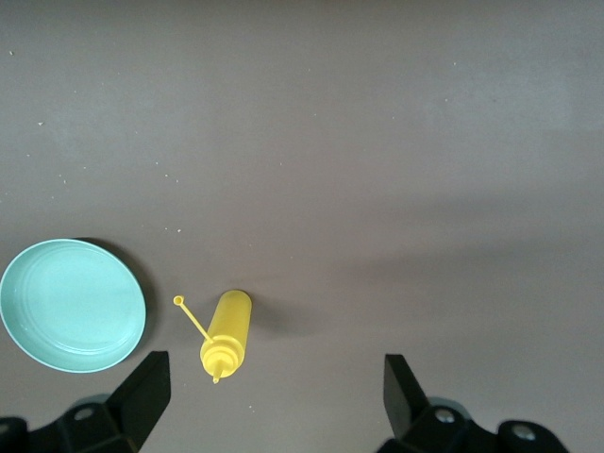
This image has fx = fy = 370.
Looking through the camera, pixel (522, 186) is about 50.4 cm away.
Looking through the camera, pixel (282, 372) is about 55.8 cm away.
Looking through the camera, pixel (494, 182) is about 50.2 cm away.
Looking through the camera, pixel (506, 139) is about 49.0 cm away.
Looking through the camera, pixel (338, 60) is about 46.5 cm away.
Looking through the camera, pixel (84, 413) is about 10.4 cm away.
